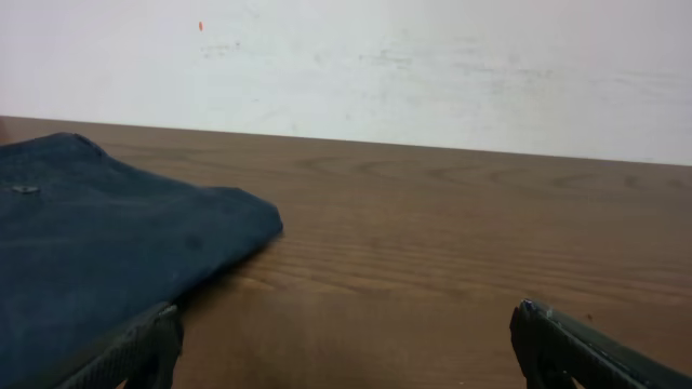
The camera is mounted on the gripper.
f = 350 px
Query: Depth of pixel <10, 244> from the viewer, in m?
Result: 0.221 m
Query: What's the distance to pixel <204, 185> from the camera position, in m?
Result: 0.447 m
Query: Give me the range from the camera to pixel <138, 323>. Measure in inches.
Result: 3.0 in
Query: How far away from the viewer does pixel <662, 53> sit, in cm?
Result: 53.7 cm
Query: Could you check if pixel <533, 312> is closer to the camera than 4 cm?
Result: no
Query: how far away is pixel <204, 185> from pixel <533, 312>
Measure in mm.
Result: 430 mm
